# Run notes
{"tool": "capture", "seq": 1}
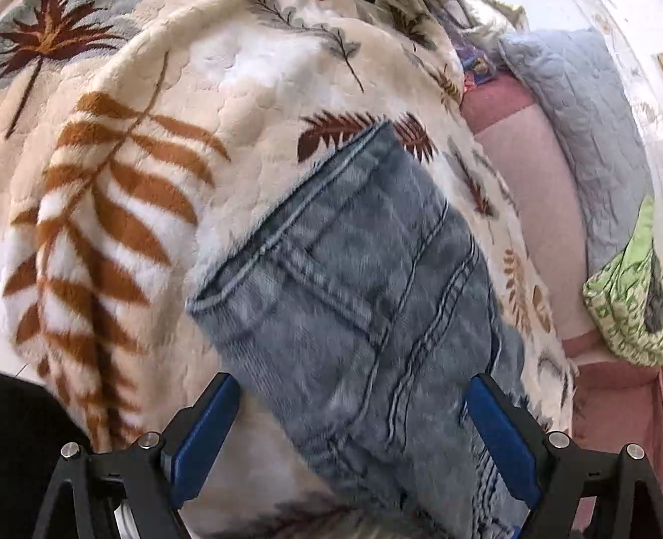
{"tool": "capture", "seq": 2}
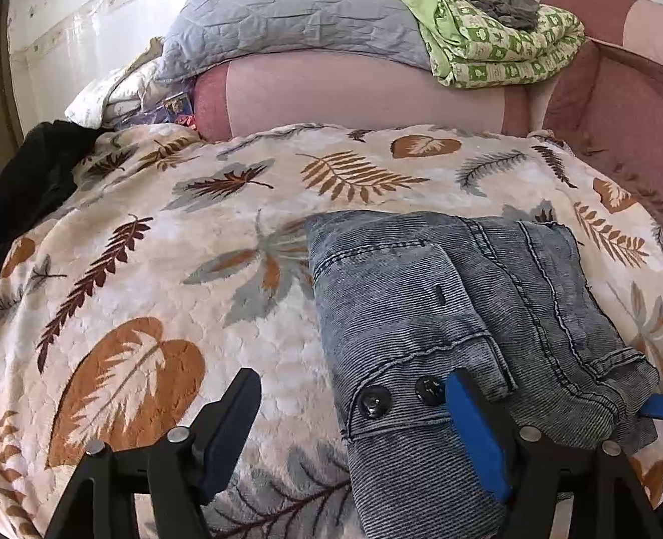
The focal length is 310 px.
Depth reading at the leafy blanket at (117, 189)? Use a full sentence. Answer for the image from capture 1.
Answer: The estimated depth of the leafy blanket at (117, 189) from the camera is 9.3 centimetres.
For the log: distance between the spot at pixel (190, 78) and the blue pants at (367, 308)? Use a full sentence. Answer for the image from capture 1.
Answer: Going straight from the spot at pixel (190, 78) to the blue pants at (367, 308) covers 14.3 centimetres.
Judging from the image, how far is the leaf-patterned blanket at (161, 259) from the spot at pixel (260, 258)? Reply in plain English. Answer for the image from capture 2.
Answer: Straight-line distance, the leaf-patterned blanket at (161, 259) to the spot at pixel (260, 258): 10.2 centimetres.
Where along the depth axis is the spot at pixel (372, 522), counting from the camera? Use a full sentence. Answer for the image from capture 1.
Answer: The depth at the spot at pixel (372, 522) is 12.9 centimetres.
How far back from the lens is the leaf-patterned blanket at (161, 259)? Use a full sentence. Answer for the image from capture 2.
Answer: The range from the camera to the leaf-patterned blanket at (161, 259) is 26.5 centimetres.
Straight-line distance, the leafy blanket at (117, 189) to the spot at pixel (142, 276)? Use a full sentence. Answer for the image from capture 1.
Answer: The real-world distance between the leafy blanket at (117, 189) and the spot at pixel (142, 276) is approximately 3.6 centimetres.
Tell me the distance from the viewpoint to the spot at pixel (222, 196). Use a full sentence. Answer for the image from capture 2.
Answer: The spot at pixel (222, 196) appears at a camera distance of 34.7 centimetres.
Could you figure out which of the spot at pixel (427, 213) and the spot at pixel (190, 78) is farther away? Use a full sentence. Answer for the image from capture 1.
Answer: Checking the spot at pixel (427, 213) against the spot at pixel (190, 78), the farther from the camera turns out to be the spot at pixel (427, 213).
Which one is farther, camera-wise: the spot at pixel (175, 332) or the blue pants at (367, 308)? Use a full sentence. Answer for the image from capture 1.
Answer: Given the spot at pixel (175, 332) and the blue pants at (367, 308), the farther one from the lens is the blue pants at (367, 308).
